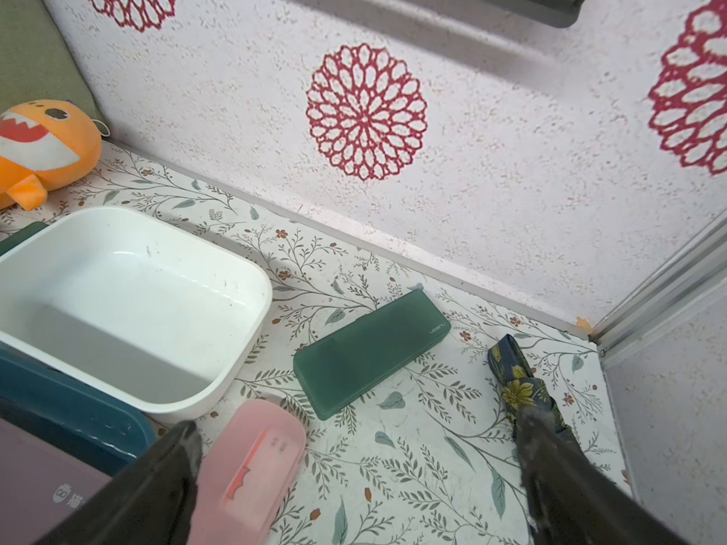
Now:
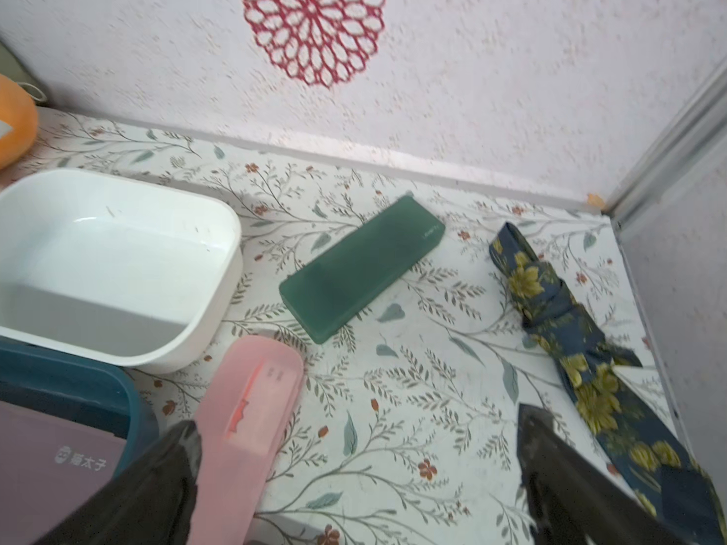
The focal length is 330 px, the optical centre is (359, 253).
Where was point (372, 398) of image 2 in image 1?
[366, 487]
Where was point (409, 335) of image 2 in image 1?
[407, 427]
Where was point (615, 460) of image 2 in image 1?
out of view
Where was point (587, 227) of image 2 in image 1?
[576, 350]
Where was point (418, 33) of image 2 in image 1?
[449, 157]
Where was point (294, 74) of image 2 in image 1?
[336, 163]
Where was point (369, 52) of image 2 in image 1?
[405, 162]
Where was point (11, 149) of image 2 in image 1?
[71, 175]
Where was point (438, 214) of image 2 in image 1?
[444, 311]
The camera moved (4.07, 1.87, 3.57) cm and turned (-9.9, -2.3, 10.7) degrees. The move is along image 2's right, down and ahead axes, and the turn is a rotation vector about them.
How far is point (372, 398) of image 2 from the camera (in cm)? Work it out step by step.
Match in image 1: (366, 487)
Lens distortion: small, but non-square pixels can throw off triangulation
Depth ≈ 30.7 cm
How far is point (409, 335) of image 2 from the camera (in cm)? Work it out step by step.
Match in image 1: (407, 427)
Lens distortion: small, but non-square pixels can throw off triangulation
Depth ≈ 34.4 cm
